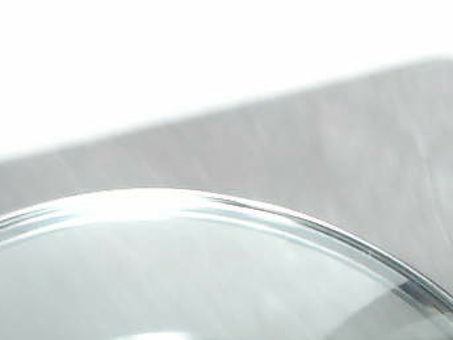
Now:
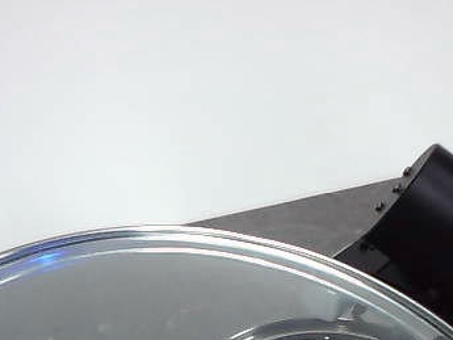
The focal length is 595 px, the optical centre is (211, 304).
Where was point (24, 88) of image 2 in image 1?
out of view
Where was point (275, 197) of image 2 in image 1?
[98, 129]
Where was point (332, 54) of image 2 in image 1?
out of view
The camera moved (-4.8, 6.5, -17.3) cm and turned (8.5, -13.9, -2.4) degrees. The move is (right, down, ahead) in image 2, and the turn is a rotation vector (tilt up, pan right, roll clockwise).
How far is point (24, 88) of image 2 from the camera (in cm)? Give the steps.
Same point in image 1: out of view, so can't triangulate
Depth by eye ≈ 75.1 cm
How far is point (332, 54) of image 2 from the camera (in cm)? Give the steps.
Same point in image 1: out of view, so can't triangulate
Depth by eye ≈ 82.7 cm
